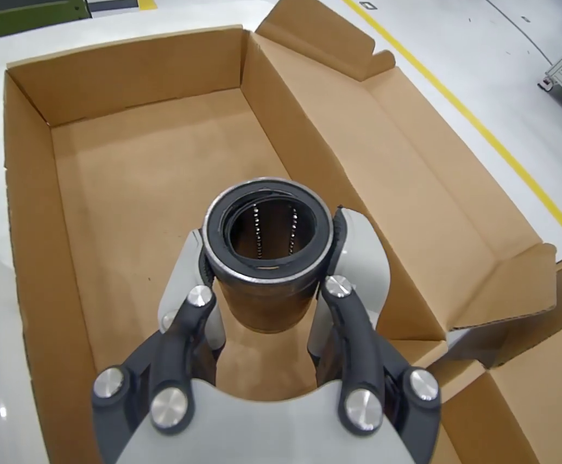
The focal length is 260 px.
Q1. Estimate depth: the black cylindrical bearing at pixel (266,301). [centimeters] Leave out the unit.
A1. 10.2

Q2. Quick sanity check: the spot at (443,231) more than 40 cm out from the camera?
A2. no

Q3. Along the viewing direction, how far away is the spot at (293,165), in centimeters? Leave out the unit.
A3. 25.2

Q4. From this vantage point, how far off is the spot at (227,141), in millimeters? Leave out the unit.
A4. 267

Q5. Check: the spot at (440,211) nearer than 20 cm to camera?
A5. no

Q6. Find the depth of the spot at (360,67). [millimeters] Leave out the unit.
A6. 355

